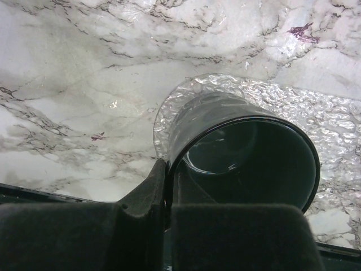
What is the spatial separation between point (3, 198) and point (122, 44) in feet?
0.689

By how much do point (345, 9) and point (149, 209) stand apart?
0.712 feet

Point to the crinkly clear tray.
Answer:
[333, 125]

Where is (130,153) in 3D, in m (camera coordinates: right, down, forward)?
(-0.052, 0.016, 0.219)

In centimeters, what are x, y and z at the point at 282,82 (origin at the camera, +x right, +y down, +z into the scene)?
(9.0, -4.9, 19.7)

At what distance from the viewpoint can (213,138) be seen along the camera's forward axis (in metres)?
0.193

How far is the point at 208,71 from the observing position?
0.629 ft

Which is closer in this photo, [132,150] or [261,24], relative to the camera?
[261,24]

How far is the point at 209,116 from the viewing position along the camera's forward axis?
5.01 inches

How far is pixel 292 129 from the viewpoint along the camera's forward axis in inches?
4.64

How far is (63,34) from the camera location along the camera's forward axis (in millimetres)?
179

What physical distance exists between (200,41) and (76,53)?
0.346ft

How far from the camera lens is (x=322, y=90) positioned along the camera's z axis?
200 mm

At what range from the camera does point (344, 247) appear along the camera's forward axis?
272mm

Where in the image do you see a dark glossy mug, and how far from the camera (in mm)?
(248, 159), 195 mm

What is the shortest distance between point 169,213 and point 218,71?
0.126 meters

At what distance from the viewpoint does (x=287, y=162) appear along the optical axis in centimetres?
14.8

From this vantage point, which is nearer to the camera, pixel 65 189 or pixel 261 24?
pixel 261 24
